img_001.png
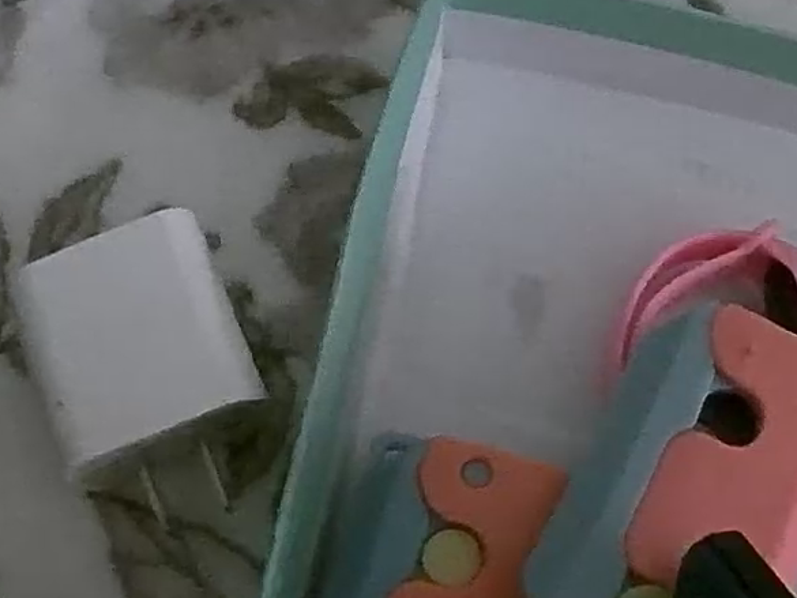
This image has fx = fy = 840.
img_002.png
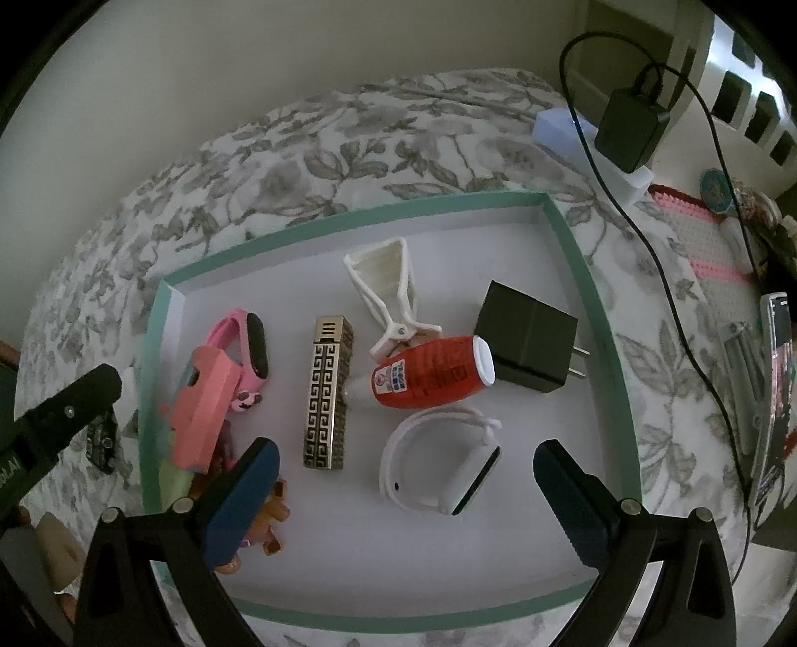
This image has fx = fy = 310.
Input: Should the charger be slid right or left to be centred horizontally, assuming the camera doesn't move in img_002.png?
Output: left
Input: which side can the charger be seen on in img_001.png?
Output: left
